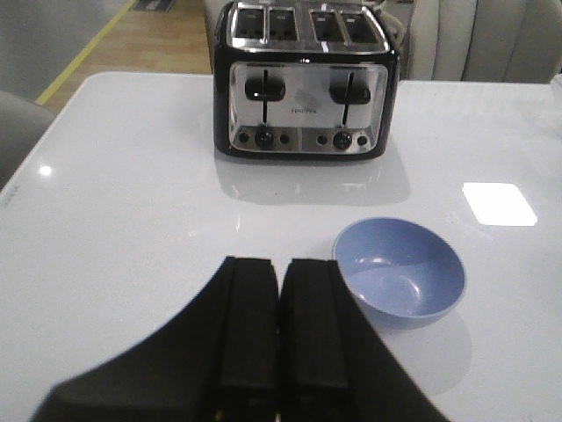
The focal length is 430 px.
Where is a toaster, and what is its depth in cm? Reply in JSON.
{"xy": [305, 69], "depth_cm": 56.9}
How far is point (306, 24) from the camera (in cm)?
64.9
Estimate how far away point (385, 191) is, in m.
0.624
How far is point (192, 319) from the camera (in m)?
0.085
